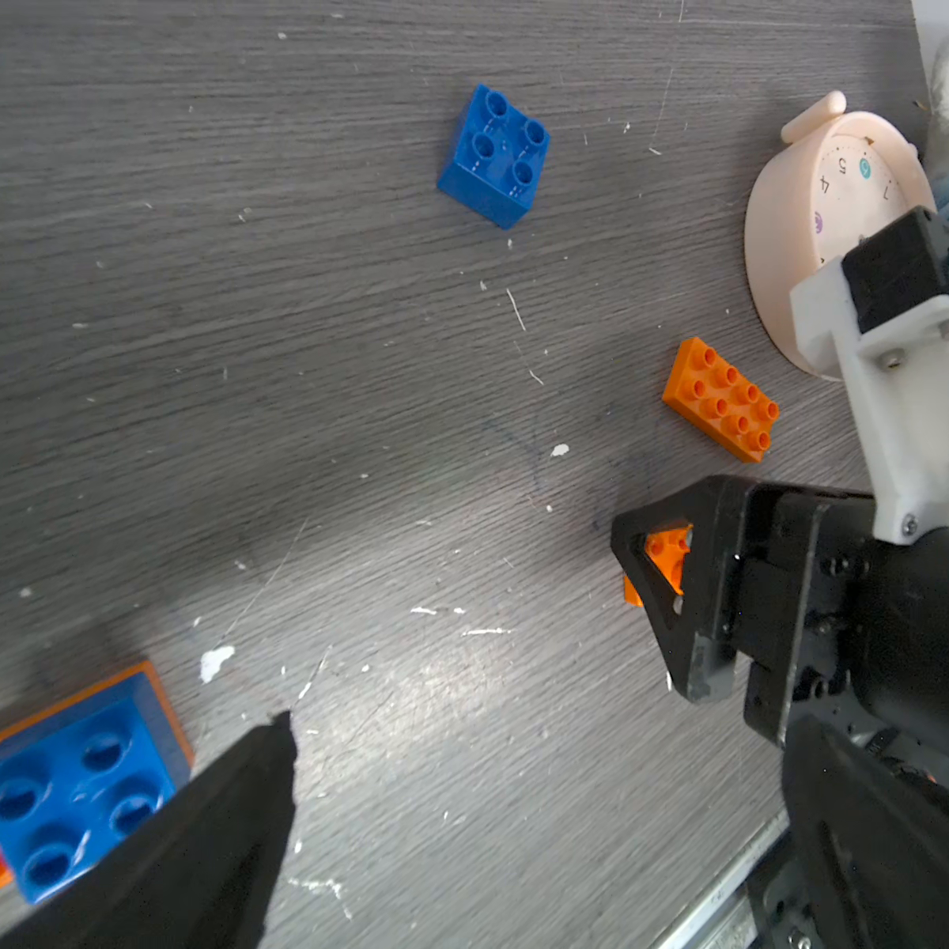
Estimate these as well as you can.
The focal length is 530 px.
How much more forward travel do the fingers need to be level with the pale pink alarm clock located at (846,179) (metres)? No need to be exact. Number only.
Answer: 0.24
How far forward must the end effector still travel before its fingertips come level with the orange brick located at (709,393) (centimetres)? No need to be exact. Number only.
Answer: 17
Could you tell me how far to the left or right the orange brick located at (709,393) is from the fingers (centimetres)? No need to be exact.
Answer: 9 to the right
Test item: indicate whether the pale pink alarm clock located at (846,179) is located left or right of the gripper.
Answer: right
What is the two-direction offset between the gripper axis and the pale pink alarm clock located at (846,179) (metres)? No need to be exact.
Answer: 0.17 to the right, then 0.08 up
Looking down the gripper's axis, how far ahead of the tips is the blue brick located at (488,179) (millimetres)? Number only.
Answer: 147
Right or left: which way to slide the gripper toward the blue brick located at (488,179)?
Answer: left
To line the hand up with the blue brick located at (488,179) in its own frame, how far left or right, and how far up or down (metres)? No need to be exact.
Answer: 0.01 to the left, then 0.09 up
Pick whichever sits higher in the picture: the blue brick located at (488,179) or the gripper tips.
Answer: the blue brick located at (488,179)
